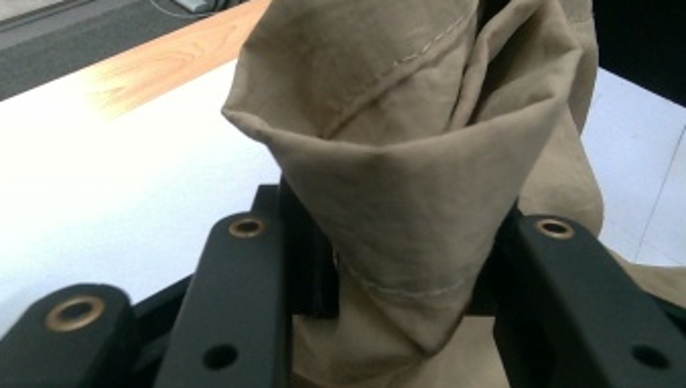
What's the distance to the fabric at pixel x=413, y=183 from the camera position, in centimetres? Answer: 6.5
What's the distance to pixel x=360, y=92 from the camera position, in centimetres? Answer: 8.6
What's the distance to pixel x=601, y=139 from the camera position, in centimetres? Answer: 44.5
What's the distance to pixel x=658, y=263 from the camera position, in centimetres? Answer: 35.1
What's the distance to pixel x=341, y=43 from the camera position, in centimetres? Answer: 8.4
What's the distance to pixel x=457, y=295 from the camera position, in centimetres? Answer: 8.3
